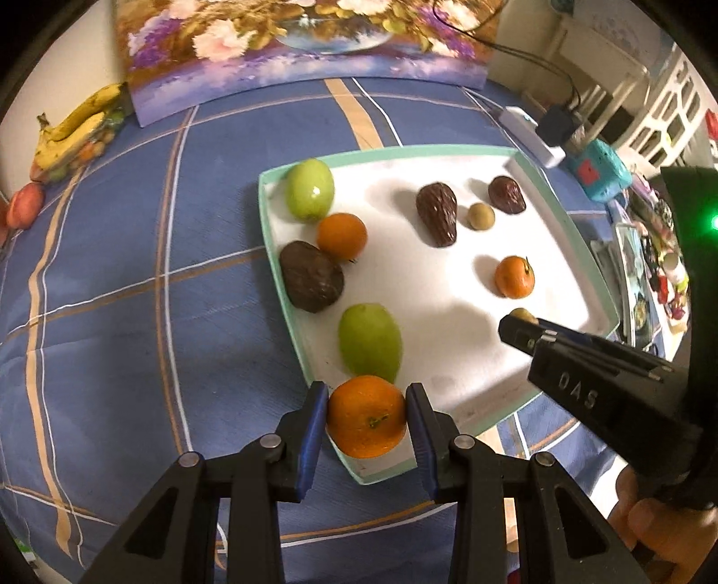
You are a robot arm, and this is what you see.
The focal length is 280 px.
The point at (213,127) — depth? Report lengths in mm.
The point at (213,127) lies at roughly 234 mm from the camera.
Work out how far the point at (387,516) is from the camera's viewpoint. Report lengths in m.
In camera coordinates, the point at (387,516) has a depth of 0.145 m.
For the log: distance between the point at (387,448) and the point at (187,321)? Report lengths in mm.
Straight-line distance, the point at (387,448) to the point at (187,321): 161 mm.
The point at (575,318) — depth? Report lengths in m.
The point at (575,318) is at a depth of 0.215 m.
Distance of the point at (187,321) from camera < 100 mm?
No.
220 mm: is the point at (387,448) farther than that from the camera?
No.
